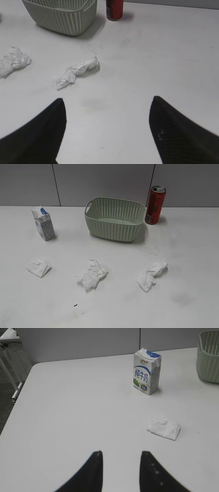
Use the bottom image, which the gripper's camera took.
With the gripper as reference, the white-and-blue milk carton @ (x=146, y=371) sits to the right.
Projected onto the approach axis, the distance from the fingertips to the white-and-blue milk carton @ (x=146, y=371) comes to 37cm.
